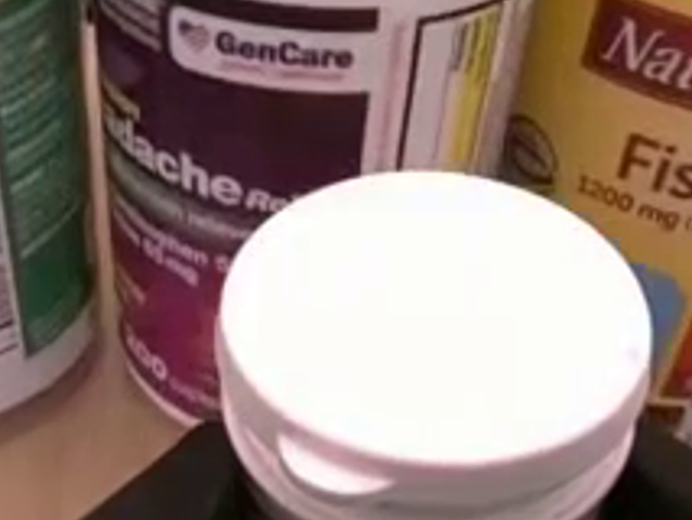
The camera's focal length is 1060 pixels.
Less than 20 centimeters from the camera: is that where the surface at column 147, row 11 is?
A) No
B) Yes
B
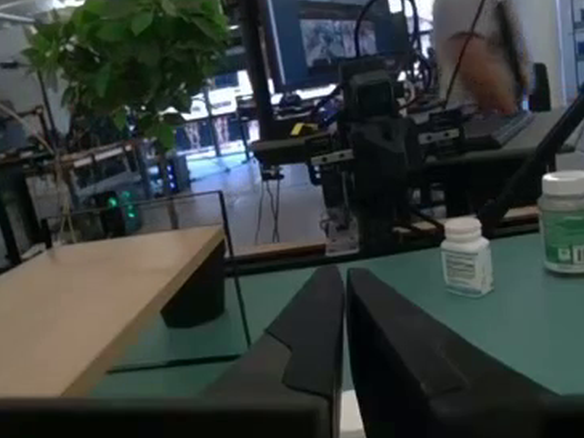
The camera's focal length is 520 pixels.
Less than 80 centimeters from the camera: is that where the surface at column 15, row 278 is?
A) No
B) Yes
B
